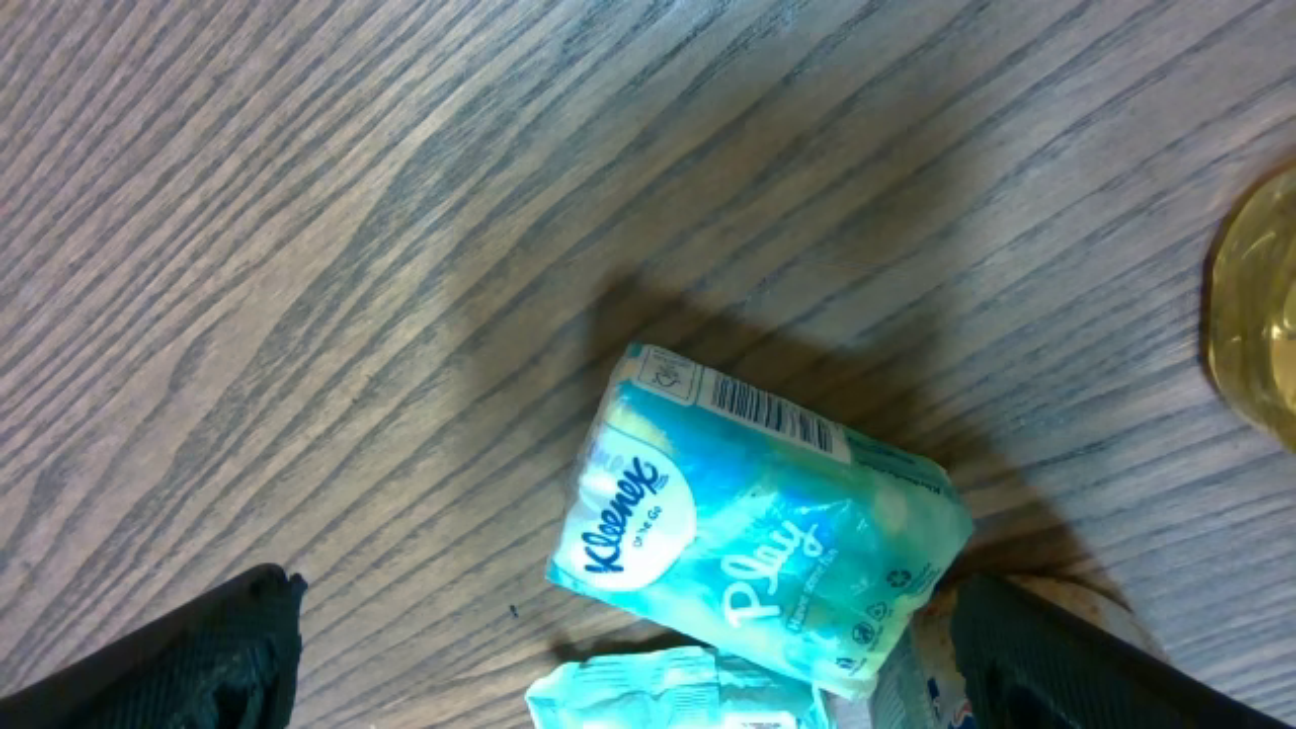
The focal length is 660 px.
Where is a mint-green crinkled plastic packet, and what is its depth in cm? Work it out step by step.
Location: (762, 529)
Endpoints: (581, 455), (929, 594)
Span in the image = √((929 - 581)² + (594 - 455)²) = 375 px
Physical span ≈ 7.4 cm
Distance from the camera = focal length · physical span / span in the image = 660 · 7.4 / 375 = 13.0 cm
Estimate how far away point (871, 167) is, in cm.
12.5
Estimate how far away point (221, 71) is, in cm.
13.7
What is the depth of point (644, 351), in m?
0.14
